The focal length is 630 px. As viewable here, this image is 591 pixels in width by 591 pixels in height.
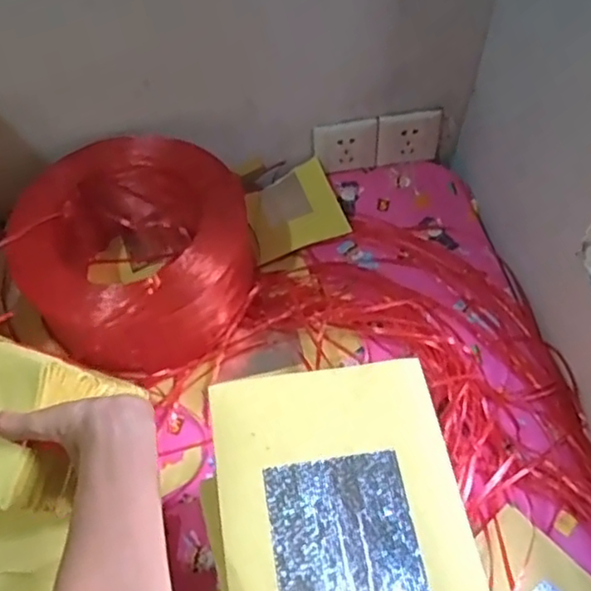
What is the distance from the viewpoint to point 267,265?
815 millimetres

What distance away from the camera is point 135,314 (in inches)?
26.55

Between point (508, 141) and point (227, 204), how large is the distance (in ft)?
1.092

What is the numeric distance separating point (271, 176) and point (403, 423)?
0.539 m

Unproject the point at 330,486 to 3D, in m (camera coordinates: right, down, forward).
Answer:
(0.024, 0.130, 0.428)

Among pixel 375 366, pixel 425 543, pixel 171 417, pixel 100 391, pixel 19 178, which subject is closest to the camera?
pixel 425 543

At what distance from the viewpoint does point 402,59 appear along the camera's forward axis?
32.12 inches

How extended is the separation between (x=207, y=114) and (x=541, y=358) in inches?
20.75

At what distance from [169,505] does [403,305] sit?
0.347 m

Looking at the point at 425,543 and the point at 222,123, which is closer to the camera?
the point at 425,543

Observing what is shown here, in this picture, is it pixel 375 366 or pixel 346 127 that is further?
pixel 346 127

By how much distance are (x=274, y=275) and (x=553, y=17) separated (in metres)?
0.416

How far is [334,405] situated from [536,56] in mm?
429

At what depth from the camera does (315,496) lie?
0.424 m

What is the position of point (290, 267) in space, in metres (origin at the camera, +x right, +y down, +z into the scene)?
(-0.006, -0.036, 0.806)

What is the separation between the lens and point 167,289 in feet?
2.211

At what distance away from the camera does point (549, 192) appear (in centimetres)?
67.5

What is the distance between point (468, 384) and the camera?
0.693 metres

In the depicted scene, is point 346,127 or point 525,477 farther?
point 346,127

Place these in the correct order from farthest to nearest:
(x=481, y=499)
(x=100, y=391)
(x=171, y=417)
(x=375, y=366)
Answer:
1. (x=171, y=417)
2. (x=481, y=499)
3. (x=100, y=391)
4. (x=375, y=366)

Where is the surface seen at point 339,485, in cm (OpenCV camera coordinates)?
(3.0, 12.9, 42.8)

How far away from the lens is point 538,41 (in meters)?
0.631

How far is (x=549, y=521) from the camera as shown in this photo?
62.3 centimetres
